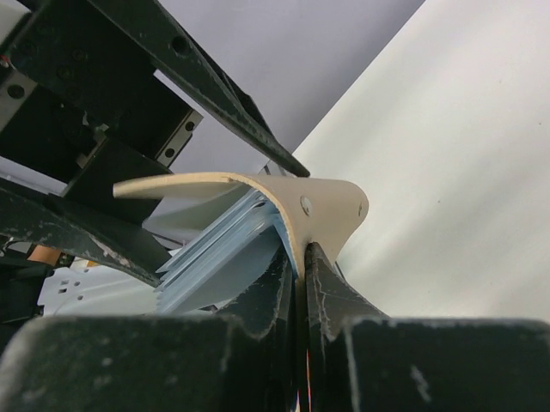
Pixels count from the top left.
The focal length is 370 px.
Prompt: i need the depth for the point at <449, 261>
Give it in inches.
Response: It's 14.5in away.

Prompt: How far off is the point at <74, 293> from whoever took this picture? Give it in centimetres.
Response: That's 39.4cm.

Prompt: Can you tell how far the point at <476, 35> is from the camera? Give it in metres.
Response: It's about 0.455m away.

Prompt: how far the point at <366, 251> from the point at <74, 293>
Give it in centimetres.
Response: 32.8cm

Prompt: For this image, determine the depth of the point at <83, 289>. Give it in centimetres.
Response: The depth is 39.5cm.

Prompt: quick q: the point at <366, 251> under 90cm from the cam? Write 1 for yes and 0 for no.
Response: 1

